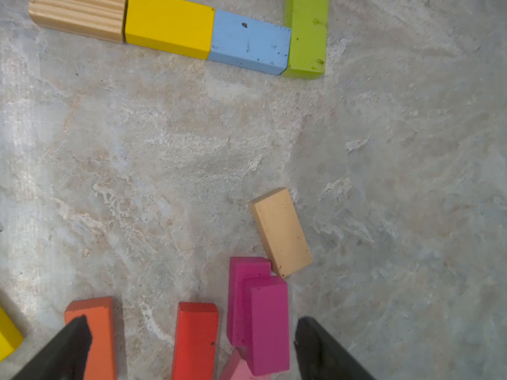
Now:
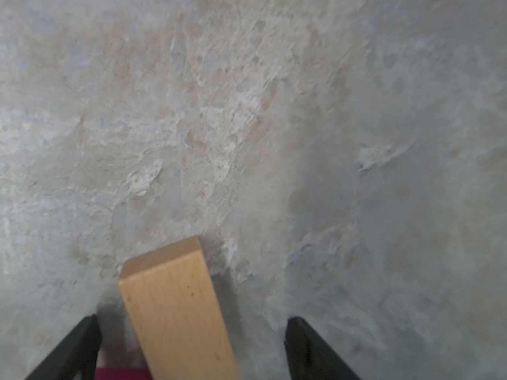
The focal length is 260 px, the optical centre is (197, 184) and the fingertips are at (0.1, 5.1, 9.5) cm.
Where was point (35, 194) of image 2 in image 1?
[211, 172]
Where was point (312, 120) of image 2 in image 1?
[323, 131]
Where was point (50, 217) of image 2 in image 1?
[216, 182]
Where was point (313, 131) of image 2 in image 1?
[324, 136]
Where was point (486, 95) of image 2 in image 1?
[398, 114]
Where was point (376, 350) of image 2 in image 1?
[369, 242]
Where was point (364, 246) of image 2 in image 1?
[355, 188]
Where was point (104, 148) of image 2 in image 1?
[238, 150]
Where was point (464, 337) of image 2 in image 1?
[412, 233]
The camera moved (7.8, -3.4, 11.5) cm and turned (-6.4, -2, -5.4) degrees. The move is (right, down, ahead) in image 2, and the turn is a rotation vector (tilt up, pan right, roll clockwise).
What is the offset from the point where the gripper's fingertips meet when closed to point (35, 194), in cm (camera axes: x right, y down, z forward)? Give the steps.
Match in image 1: (211, 172)
Lens distortion: small
With the camera's turn undone = (211, 172) rotated by (6.4, 2, 5.4) degrees = (223, 144)
Shift in x = 223 − 35 = 188 px
Pixels from centre = 223 − 197 = 26 px
Depth = (focal length × move right − pixels from centre × move ahead) ÷ shift = (260 × 7.8 − 26 × 11.5) ÷ 188 = (2028 − 299) ÷ 188 = 1729 ÷ 188 = 9.2 cm
Right of the camera = (x − centre x) × depth ÷ focal length = (35 − 197) × 9.2 ÷ 260 = -5.7 cm
Down from the camera = (y − centre y) × depth ÷ focal length = (194 − 184) × 9.2 ÷ 260 = 0.4 cm
From the fingertips = (right, down, depth) − fingertips = (-5.7, 0.4, 9.2) − (0.1, 5.1, 9.5) = (-5.8, -4.7, -0.3) cm
Would the fingertips close on that exact spot? no
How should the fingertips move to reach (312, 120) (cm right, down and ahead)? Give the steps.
Match in image 1: (323, 131)
Lens distortion: small
With the camera's turn undone = (323, 131) rotated by (6.4, 2, 5.4) degrees = (344, 112)
Shift in x = 344 − 312 = 32 px
Pixels from centre = 344 − 197 = 147 px
Depth = (focal length × move right − pixels from centre × move ahead) ÷ shift = (260 × 7.8 − 147 × 11.5) ÷ 32 = (2028 − 1690.5) ÷ 32 = 337.5 ÷ 32 = 10.5 cm
Right of the camera ≈ 4.7 cm
Down from the camera ≈ -2.4 cm
From the fingertips = (right, down, depth) − fingertips = (4.7, -2.4, 10.5) − (0.1, 5.1, 9.5) = (4.6, -7.5, 1.0) cm
Would the fingertips close on that exact spot? no
